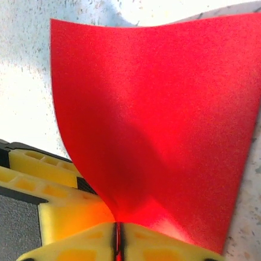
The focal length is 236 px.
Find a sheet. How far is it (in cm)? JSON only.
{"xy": [162, 120], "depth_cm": 9.2}
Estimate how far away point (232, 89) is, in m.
0.069
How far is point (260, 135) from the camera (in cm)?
6.7
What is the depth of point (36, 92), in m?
0.226
